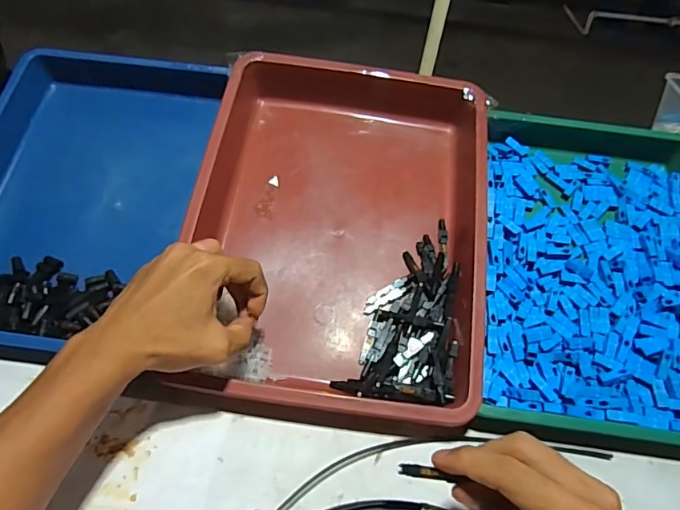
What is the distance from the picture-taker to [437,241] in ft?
1.615

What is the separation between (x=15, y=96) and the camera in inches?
20.46

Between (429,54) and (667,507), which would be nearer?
(667,507)

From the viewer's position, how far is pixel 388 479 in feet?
1.243

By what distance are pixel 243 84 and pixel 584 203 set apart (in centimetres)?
37.8

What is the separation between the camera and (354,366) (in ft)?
1.448

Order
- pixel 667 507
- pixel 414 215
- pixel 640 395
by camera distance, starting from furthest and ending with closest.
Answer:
pixel 414 215 → pixel 640 395 → pixel 667 507

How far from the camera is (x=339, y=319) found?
464 millimetres

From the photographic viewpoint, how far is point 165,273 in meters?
0.345

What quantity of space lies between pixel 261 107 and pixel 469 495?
1.417 feet

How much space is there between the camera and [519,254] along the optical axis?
480mm

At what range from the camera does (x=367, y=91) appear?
550mm

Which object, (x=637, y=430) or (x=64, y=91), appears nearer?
(x=637, y=430)

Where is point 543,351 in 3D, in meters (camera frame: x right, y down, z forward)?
(0.178, 0.084, 0.432)

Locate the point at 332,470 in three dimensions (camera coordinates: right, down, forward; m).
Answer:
(-0.006, 0.163, 0.376)

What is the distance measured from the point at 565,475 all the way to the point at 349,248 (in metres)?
0.283

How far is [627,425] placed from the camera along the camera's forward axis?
40.3 cm

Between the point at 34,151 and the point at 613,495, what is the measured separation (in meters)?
0.591

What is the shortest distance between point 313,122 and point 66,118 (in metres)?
0.269

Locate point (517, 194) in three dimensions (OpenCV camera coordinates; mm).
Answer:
(185, -63, 514)

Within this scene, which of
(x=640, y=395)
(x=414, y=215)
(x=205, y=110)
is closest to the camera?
(x=640, y=395)

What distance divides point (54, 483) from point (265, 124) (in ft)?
1.264

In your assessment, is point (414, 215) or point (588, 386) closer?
point (588, 386)
